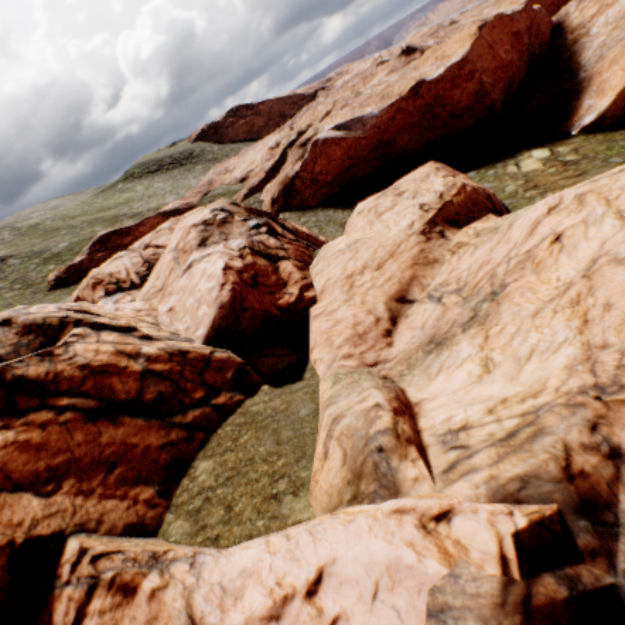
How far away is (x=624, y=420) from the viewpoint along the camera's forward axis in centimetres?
1217

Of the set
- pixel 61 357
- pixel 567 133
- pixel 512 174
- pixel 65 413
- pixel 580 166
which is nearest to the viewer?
pixel 65 413

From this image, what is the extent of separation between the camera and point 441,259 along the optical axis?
24.0 metres

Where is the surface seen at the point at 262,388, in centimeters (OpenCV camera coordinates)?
(-237, 340, 2075)

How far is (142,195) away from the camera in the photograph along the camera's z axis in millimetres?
63859

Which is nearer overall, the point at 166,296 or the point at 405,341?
the point at 405,341

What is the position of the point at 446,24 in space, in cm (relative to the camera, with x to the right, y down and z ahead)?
(2237, -4894, 7665)

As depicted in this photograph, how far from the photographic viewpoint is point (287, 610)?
11211 mm

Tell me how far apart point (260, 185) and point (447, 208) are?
1093 inches

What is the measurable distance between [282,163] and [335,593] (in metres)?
45.5

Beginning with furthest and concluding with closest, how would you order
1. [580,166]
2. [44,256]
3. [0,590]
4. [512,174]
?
[44,256] → [512,174] → [580,166] → [0,590]

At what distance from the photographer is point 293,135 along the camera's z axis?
169 feet

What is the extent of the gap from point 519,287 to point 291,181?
29421mm

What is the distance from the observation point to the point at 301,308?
80.5 ft

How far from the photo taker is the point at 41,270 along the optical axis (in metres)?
45.2

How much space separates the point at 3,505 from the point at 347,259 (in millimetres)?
18790

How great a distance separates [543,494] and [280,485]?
8.20 m

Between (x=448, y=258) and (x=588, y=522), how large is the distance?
15059 mm

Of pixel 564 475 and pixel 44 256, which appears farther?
pixel 44 256

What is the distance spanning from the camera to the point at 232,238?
2772cm

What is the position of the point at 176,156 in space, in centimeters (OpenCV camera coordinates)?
(-2340, -2679, 7438)

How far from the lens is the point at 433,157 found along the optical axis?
4371 cm

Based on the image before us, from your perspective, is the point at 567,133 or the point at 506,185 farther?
the point at 567,133
